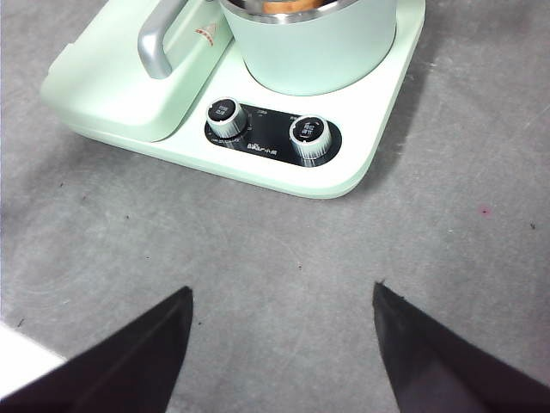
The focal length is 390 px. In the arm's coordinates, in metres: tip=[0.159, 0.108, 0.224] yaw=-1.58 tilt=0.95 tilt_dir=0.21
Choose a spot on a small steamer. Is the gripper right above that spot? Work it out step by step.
Small steamer: at (309, 47)
Where the gripper would land: (360, 381)
Error right in the image ≈ -0.004 m
Error up in the image ≈ 0.233 m
Image right, in the arm's axes = (cos(yaw), sin(yaw)) = (cos(-1.58), sin(-1.58)) = (-0.009, -1.000)
Image up, in the arm's axes = (-sin(yaw), cos(yaw)) = (1.000, -0.009)
Move = error right * image right + error up * image up = -0.004 * (-0.009, -1.000) + 0.233 * (1.000, -0.009) = (0.233, 0.002) m
Goal = tip + move = (0.159, 0.108) + (0.233, 0.002) = (0.392, 0.110) m
Length of the move = sqrt(0.233^2 + 0.002^2) = 0.233 m
Lined up (within 0.02 m)? 0.233 >= 0.02, so no
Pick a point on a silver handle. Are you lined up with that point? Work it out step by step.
Silver handle: at (159, 39)
Where the gripper would land: (360, 381)
Error right in the image ≈ -0.136 m
Error up in the image ≈ 0.268 m
Image right, in the arm's axes = (cos(yaw), sin(yaw)) = (cos(-1.58), sin(-1.58)) = (-0.009, -1.000)
Image up, in the arm's axes = (-sin(yaw), cos(yaw)) = (1.000, -0.009)
Move = error right * image right + error up * image up = -0.136 * (-0.009, -1.000) + 0.268 * (1.000, -0.009) = (0.269, 0.134) m
Goal = tip + move = (0.159, 0.108) + (0.269, 0.134) = (0.428, 0.242) m
Length of the move = sqrt(0.269^2 + 0.134^2) = 0.301 m
Lined up (within 0.02 m)? 0.301 >= 0.02, so no
